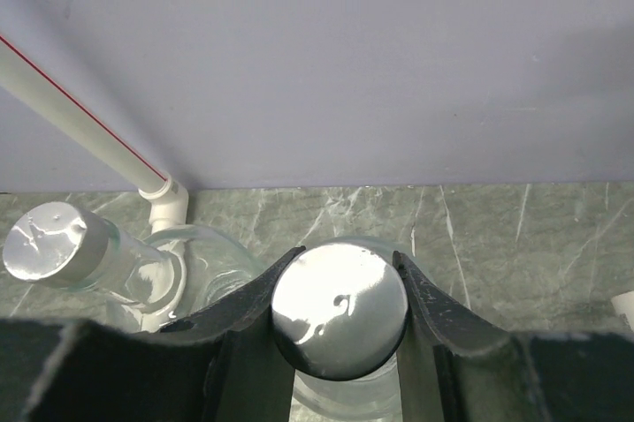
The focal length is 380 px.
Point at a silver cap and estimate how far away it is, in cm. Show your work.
Pixel: (59, 236)
Endpoints: (41, 283), (70, 205)
Size in the image = sqrt((70 - 41)^2 + (283 - 205)^2) = 83 px
True size ≈ 3.1 cm
Distance from the camera = focal length * true size / size in the image = 380 * 3.1 / 83 = 14.2 cm
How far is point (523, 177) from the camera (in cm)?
39.7
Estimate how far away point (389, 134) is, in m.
0.34
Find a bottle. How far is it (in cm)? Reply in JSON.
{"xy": [163, 275], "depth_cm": 20.3}
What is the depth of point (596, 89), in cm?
29.1
